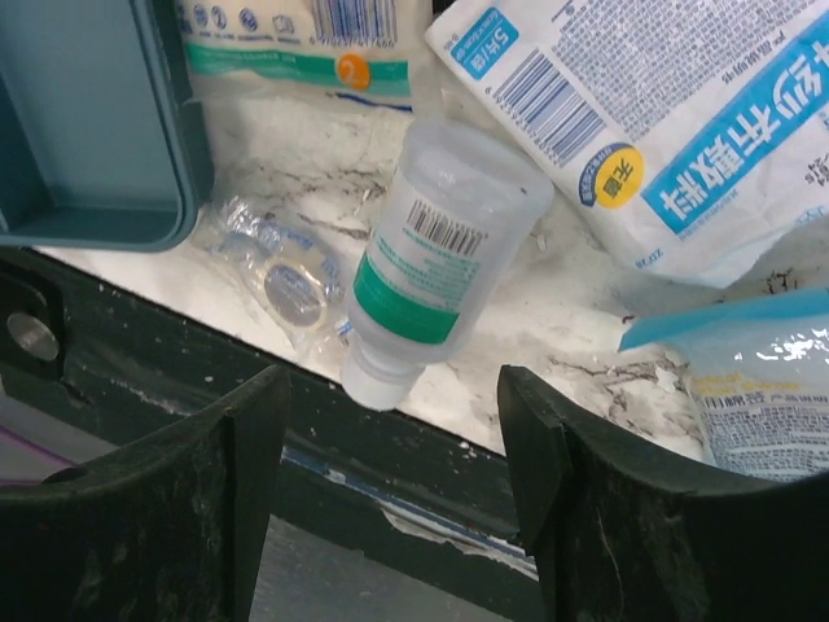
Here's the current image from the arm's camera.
Which side of the image would the teal tray seen at (108,167) move toward on its way to the white plastic bottle, the left or the right? Format: JSON
Answer:
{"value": "right"}
Does the teal tray seen at (108,167) have to move farther from or closer to the camera to get to the white plastic bottle? Format: JSON
Answer:
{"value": "closer"}
